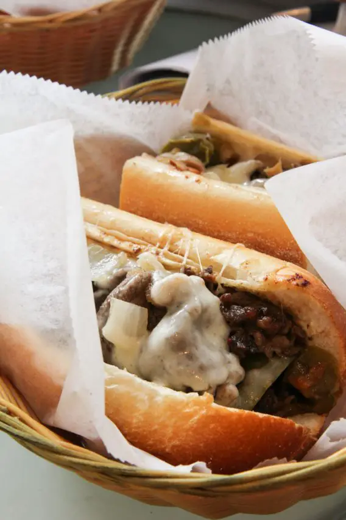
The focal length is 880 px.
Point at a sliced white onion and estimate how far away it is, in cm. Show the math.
Pixel: (126, 332)
Edge pixels: (125, 302), (129, 371)
Size in the image = sqrt((129 - 125)^2 + (371 - 302)^2) = 69 px
Physical size ≈ 3.1 cm
Distance from the camera = focal length * physical size / size in the image = 880 * 3.1 / 69 = 39.5 cm
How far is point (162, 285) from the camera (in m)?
0.390
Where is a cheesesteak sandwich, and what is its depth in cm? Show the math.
Pixel: (215, 186)
Edge pixels: (125, 164), (275, 206)
Size in the image = sqrt((275 - 125)^2 + (206 - 164)^2) = 156 px
Physical size ≈ 8.7 cm
Distance from the camera = focal length * physical size / size in the image = 880 * 8.7 / 156 = 49.1 cm
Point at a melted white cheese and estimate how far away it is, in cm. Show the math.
Pixel: (189, 339)
Edge pixels: (173, 274), (201, 390)
Size in the image = sqrt((201 - 173)^2 + (390 - 274)^2) = 119 px
Physical size ≈ 5.2 cm
Distance from the camera = focal length * physical size / size in the image = 880 * 5.2 / 119 = 38.5 cm
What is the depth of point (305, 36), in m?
0.504
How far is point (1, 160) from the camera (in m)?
0.418
